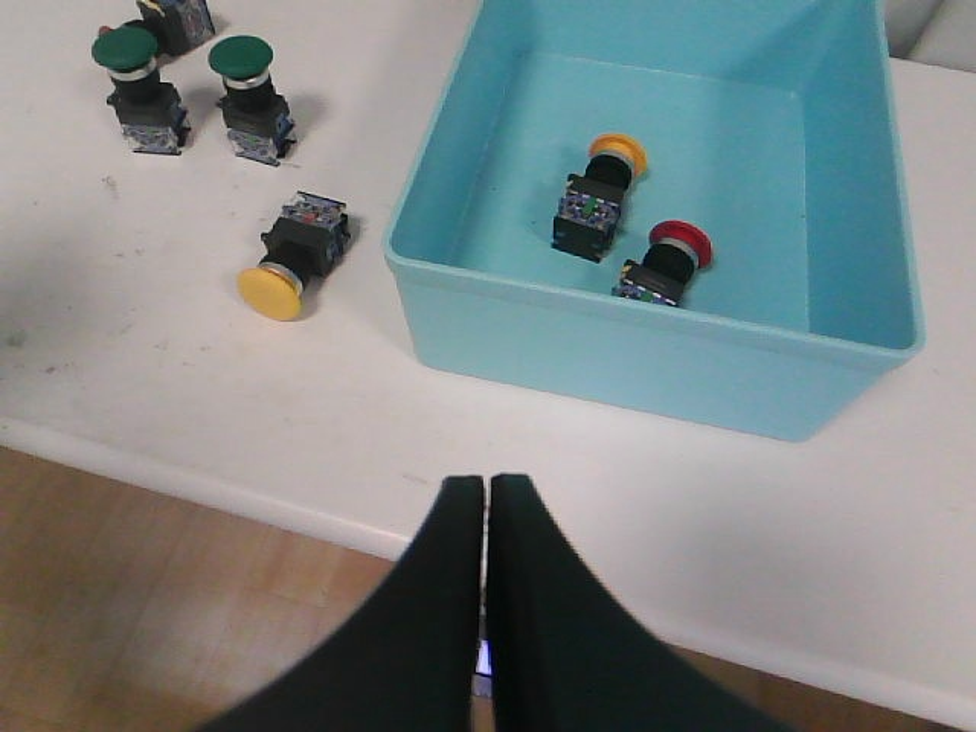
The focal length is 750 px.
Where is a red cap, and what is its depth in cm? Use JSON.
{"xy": [687, 232], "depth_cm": 43.9}
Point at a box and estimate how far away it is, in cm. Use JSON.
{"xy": [757, 99], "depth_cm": 55.7}
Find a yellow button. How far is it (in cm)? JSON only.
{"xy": [266, 290], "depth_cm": 42.2}
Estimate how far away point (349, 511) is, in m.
0.378
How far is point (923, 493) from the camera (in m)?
0.395
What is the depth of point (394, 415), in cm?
40.9
